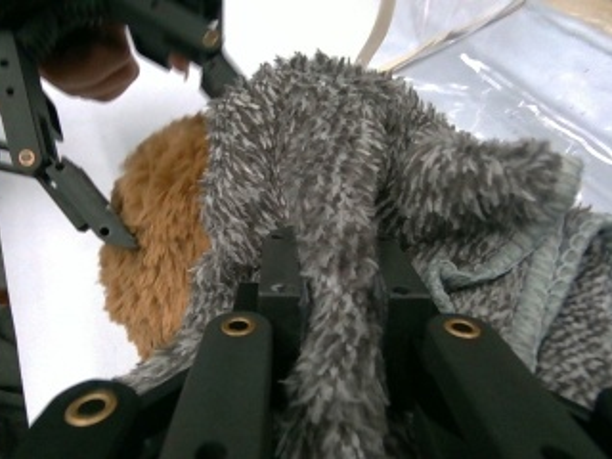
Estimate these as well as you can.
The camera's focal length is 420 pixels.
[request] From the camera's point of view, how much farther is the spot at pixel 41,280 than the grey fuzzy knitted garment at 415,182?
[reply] 161 mm.
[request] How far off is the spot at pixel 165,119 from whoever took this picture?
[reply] 340 mm.
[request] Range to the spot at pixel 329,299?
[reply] 77 mm.
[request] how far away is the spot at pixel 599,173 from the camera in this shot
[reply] 278 mm.
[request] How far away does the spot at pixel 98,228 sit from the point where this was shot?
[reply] 144 mm.
